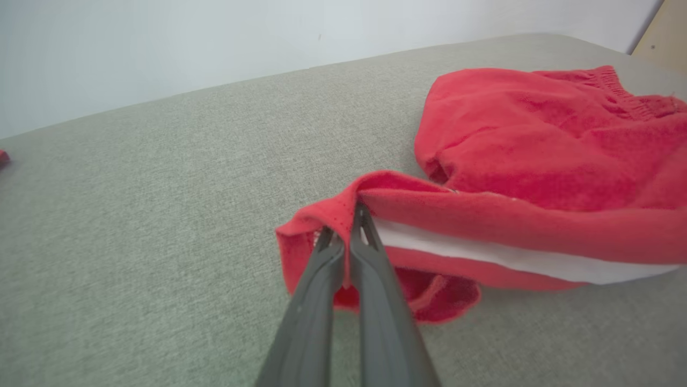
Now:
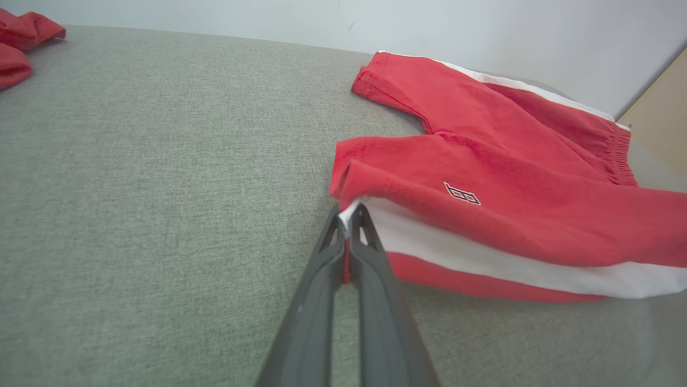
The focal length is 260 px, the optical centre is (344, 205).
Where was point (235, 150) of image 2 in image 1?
[196, 273]
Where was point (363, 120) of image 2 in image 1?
[350, 167]
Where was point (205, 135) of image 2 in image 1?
[157, 259]
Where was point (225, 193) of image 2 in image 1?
[189, 349]
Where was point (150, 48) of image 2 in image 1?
[96, 143]
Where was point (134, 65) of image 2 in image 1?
[78, 175]
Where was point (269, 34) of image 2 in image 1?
[236, 68]
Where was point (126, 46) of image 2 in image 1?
[71, 148]
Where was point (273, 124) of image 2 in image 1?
[239, 213]
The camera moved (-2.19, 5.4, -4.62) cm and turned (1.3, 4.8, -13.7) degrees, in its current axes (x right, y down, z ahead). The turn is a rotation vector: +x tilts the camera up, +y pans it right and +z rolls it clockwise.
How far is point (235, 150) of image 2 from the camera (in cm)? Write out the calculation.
Same point in image 1: (196, 273)
Lens distortion: small
With the camera's turn undone = (196, 273) rotated by (-1.3, -4.8, 13.7) degrees = (151, 241)
Disparity in y = 241 - 150 = 91 px
Pixels from centre = 241 - 205 = 36 px
Depth = (focal length × move down - pixels from centre × move ahead) / disparity = (260 × 5.4 - 36 × (-4.62)) / 91 = (1404 - (-166.32)) / 91 = 1570.32 / 91 = 17.3 cm
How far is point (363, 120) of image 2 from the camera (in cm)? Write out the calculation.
Same point in image 1: (350, 167)
Lens distortion: small
With the camera's turn undone = (350, 167) rotated by (-1.3, -4.8, 13.7) degrees = (337, 173)
Disparity in y = 173 - 120 = 53 px
Pixels from centre = 173 - 205 = -32 px
Depth = (focal length × move down - pixels from centre × move ahead) / disparity = (260 × 5.4 - (-32) × (-4.62)) / 53 = (1404 - 147.84) / 53 = 1256.16 / 53 = 23.7 cm
